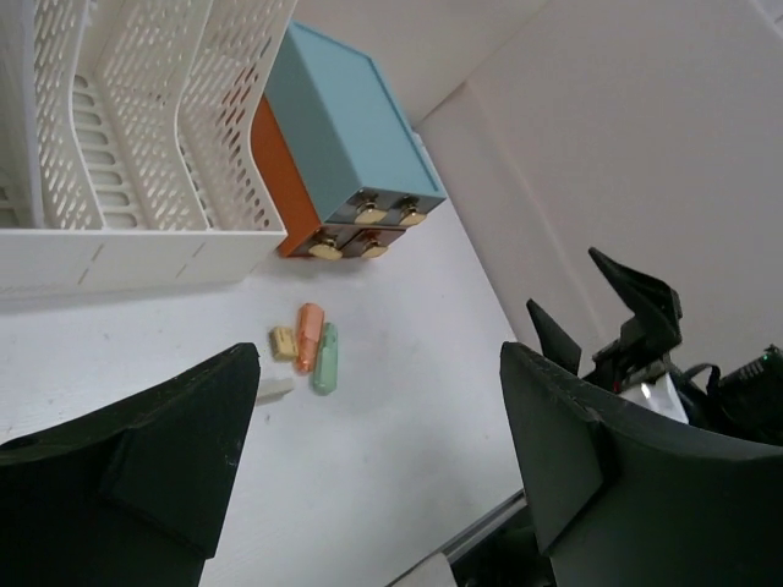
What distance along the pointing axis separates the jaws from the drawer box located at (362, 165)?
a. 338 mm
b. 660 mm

a.

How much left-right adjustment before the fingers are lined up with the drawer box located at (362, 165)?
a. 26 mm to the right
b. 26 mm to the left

b.

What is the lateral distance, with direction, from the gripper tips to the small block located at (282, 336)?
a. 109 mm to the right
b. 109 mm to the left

b.

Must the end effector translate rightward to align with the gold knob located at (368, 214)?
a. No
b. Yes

a.

